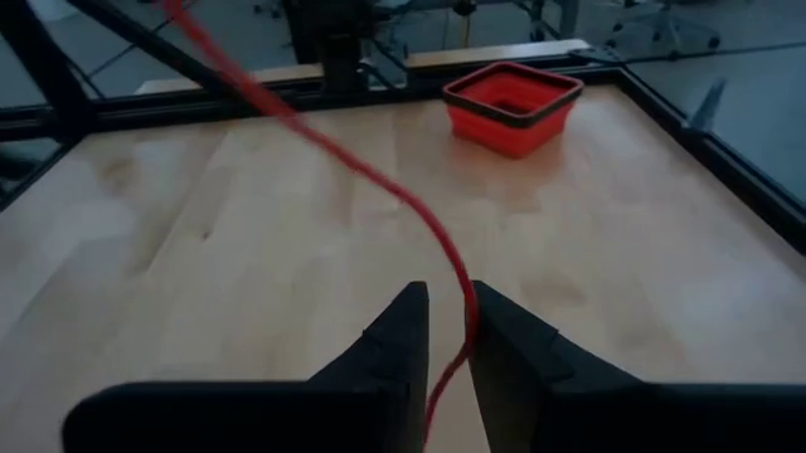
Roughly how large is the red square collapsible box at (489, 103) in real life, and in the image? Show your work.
True size ~ 13.4 cm
Edge pixels: (444, 91), (563, 123)
Apparent size = sqrt((563 - 444)**2 + (123 - 91)**2) = 123 px
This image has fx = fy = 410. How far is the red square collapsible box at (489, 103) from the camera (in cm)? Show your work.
Distance = focal length * true size / apparent size = 410 * 13.4 / 123 = 44.7 cm
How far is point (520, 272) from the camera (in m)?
0.31
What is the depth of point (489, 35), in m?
2.90
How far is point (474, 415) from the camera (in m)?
0.23
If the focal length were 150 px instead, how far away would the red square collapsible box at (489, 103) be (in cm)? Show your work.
Distance = focal length * true size / apparent size = 150 * 13.4 / 123 = 16.3 cm
